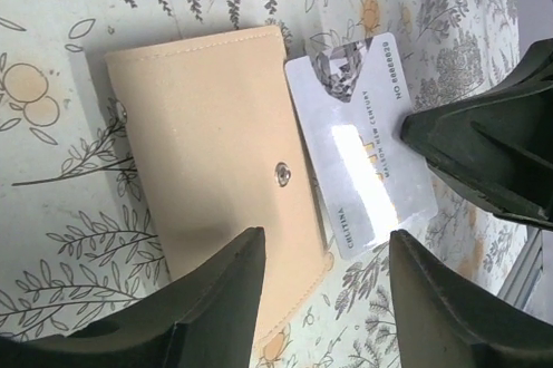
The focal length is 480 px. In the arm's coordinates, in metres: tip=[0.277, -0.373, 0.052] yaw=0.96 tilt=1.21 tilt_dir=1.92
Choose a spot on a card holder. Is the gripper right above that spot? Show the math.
Card holder: at (202, 94)
Going straight down, the gripper lands at: (223, 228)
Offset right in the picture ≈ -0.025 m
Offset up in the picture ≈ 0.043 m
Picture right, in the arm's axes = (cos(yaw), sin(yaw)) = (cos(0.96), sin(0.96)) = (0.574, 0.819)
Picture up, in the arm's axes = (-sin(yaw), cos(yaw)) = (-0.819, 0.574)
Move = offset right · picture right + offset up · picture up = -0.025 · (0.574, 0.819) + 0.043 · (-0.819, 0.574) = (-0.050, 0.004) m
New position = tip + move = (0.277, -0.373) + (-0.050, 0.004) = (0.227, -0.369) m
Length of the move = √((-0.050)² + 0.004²) = 0.050 m
Lined up (within 0.02 m)? 0.050 ≥ 0.02, so no
